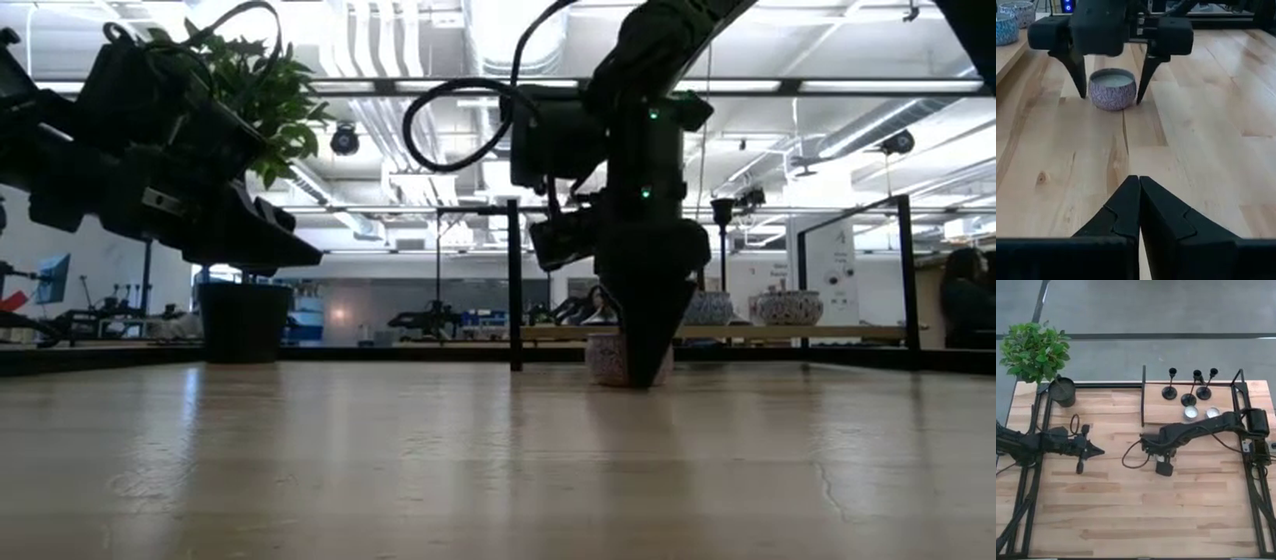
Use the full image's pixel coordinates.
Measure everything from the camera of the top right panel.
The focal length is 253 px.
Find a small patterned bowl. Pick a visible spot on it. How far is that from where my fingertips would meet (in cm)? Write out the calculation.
Where the fingertips would meet: pixel (1139, 186), depth ≈ 11.0 cm
Small patterned bowl: pixel (1113, 87), depth ≈ 30.4 cm
Ahead = object depth − fingertip depth = 30.4 − 11.0 = 19.4 cm
Right of the fingertips ≈ -1.4 cm
Down from the fingertips ≈ -8.5 cm
Total distance = √(ahead² + right² + down²) = √(19.4² + (-1.4)² + (-8.5)²) = 21.2 cm
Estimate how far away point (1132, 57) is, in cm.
47.0
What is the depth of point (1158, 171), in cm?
24.3
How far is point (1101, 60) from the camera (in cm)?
45.7
